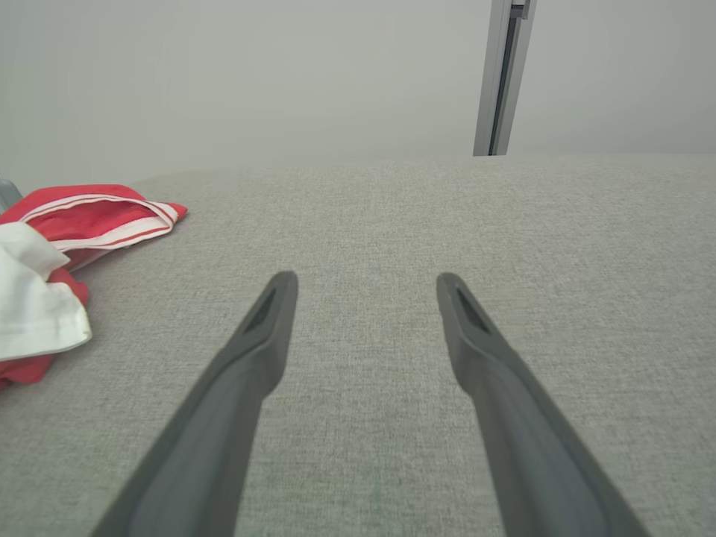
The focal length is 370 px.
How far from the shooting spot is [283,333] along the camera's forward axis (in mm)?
89

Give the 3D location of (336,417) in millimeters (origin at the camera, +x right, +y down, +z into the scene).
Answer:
(-9, 68, 168)

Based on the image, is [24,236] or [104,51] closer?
[24,236]

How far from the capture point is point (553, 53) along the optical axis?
1.827 ft

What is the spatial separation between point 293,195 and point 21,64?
26.47 inches

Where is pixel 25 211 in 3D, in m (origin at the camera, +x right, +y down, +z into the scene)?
(-0.254, -0.044, 0.282)

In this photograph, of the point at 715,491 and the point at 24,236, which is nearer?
the point at 715,491

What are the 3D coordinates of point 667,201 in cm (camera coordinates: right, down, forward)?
(25.2, -5.4, 27.6)

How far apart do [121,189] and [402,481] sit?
1.050 ft

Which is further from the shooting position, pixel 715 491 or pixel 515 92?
pixel 515 92

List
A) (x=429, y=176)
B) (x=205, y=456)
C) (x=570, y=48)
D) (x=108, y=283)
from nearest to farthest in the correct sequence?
(x=205, y=456)
(x=108, y=283)
(x=429, y=176)
(x=570, y=48)

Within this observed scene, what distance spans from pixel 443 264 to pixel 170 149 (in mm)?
674

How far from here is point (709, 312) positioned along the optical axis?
18.6cm

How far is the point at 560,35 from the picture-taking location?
540mm

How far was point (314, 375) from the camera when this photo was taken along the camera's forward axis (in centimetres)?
18.5

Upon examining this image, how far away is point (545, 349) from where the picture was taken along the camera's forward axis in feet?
0.59

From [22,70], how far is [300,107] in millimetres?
501

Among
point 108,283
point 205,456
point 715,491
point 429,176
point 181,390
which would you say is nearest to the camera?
point 205,456

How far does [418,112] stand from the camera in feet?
2.07

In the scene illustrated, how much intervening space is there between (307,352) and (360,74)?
0.55 m

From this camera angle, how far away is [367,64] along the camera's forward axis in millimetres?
588

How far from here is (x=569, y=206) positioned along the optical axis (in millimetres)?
279
